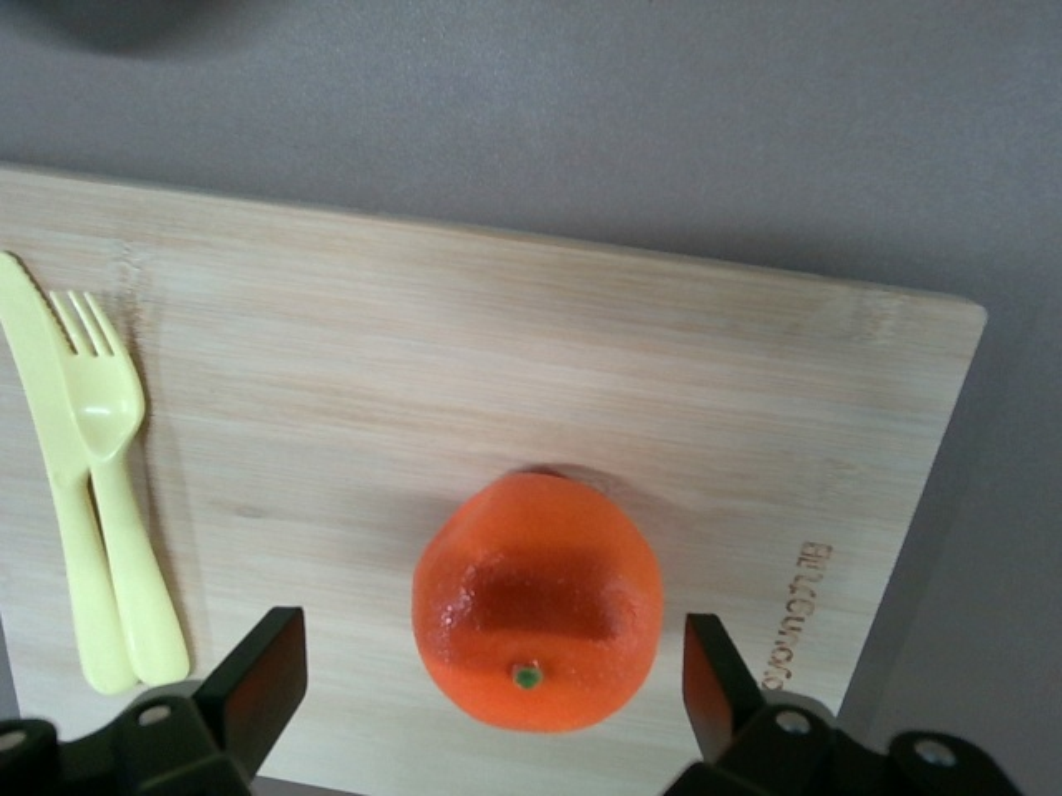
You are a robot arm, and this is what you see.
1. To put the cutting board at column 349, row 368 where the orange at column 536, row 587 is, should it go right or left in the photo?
right
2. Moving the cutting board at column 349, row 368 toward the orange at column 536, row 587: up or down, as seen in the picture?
down
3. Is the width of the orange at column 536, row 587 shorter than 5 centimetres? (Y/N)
N
